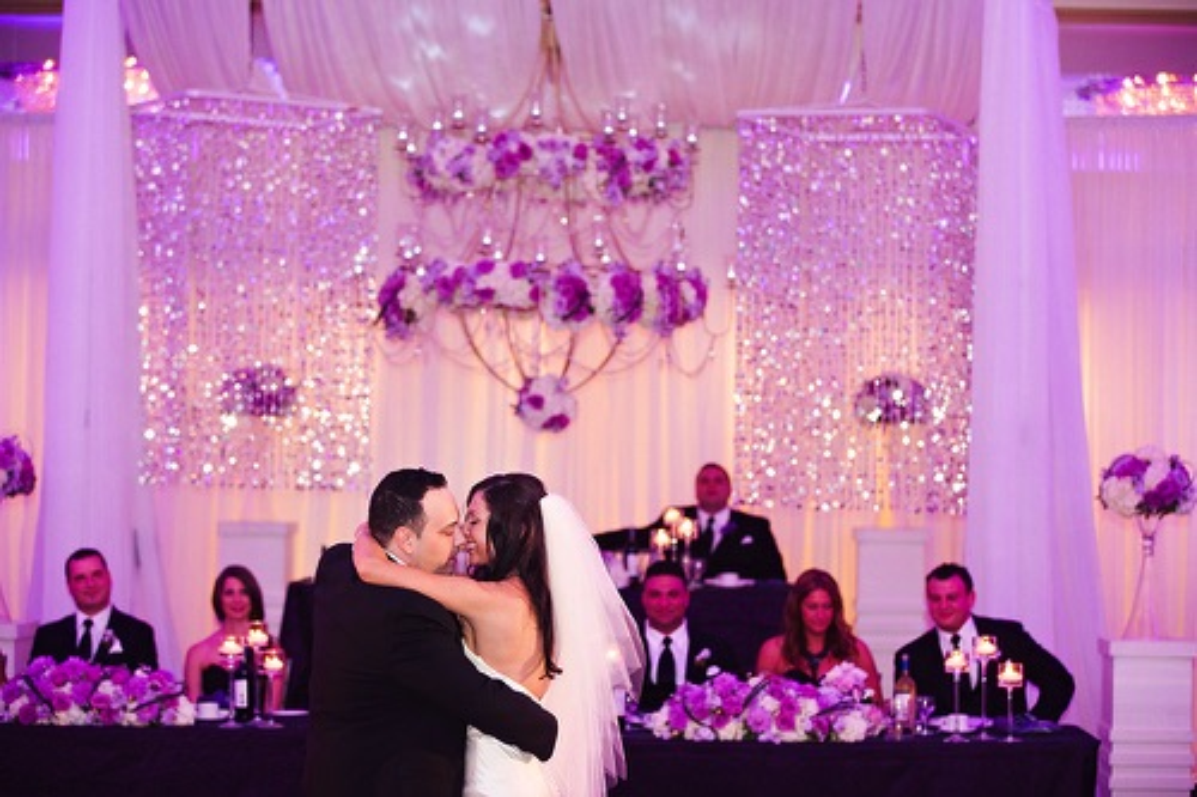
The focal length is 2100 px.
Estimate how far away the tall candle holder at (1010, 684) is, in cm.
740.6
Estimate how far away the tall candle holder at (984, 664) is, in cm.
745.3
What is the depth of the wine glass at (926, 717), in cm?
758.4
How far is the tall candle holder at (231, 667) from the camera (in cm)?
733.2
